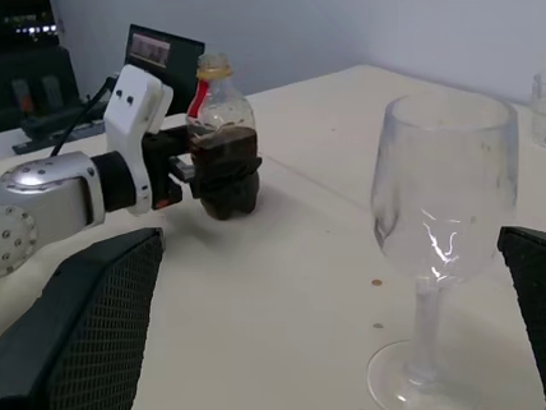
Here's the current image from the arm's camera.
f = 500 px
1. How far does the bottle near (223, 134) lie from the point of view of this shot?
43.7 centimetres
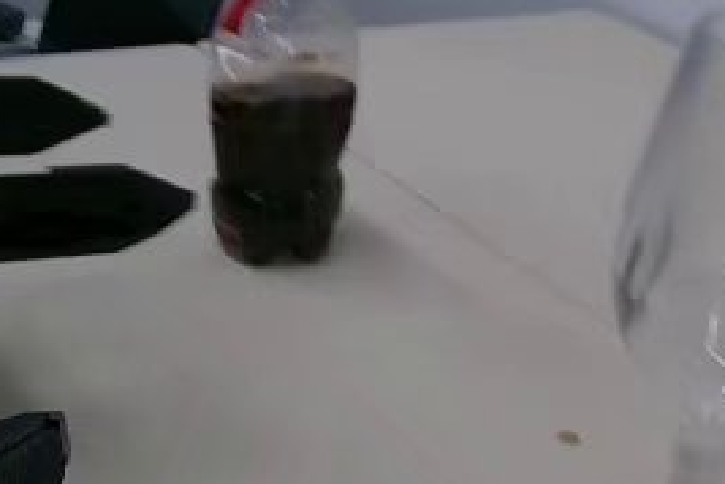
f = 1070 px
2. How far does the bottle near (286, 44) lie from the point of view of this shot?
44.0 centimetres
